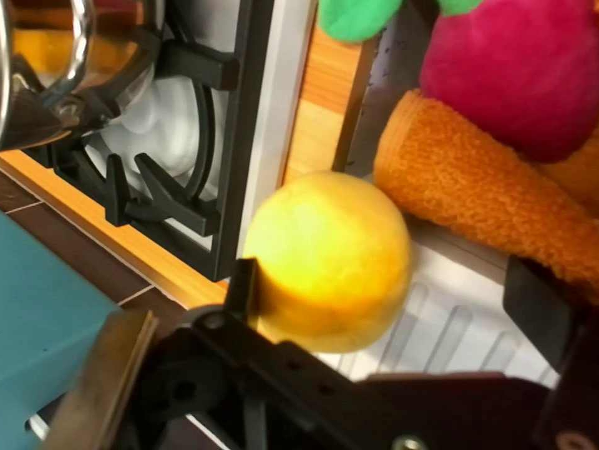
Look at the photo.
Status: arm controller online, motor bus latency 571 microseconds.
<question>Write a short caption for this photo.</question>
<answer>A gripper reaches toward soft, colourful plush toys beside a stovetop.</answer>
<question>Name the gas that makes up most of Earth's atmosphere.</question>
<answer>Nitrogen makes up most of Earth's atmosphere.</answer>
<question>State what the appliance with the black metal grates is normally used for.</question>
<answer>Cooking food</answer>
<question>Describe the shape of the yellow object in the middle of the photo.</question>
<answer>It is round, like a ball.</answer>
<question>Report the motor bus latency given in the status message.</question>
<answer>The motor bus latency is 571 microseconds.</answer>
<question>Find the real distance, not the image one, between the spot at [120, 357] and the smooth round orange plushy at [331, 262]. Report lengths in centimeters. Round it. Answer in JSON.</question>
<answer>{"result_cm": 7}</answer>
